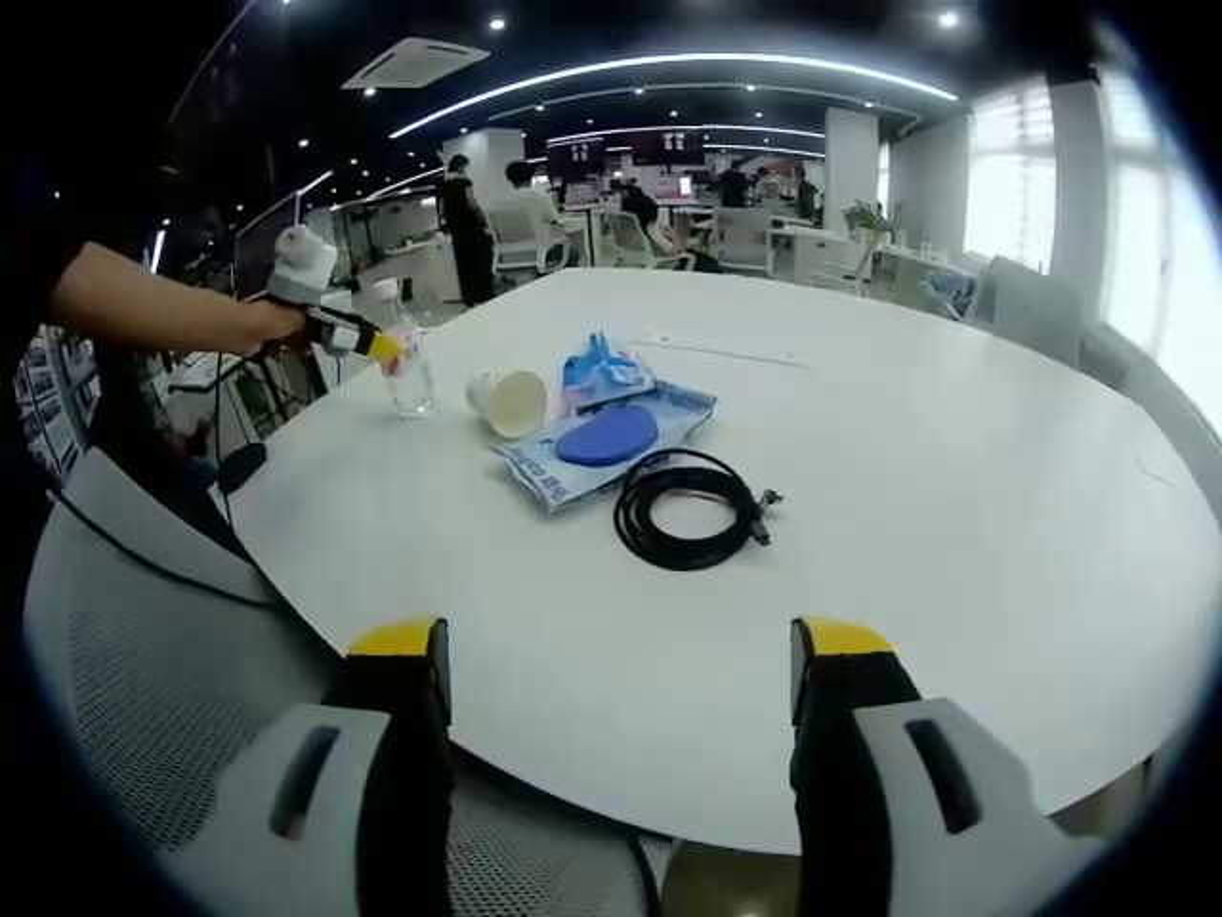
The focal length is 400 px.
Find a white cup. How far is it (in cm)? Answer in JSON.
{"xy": [510, 400], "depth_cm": 39.8}
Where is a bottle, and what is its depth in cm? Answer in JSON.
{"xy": [409, 377], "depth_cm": 44.1}
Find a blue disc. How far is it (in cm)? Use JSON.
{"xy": [617, 434], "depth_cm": 38.8}
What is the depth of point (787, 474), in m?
0.35
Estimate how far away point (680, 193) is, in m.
2.80
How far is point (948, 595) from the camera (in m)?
0.21
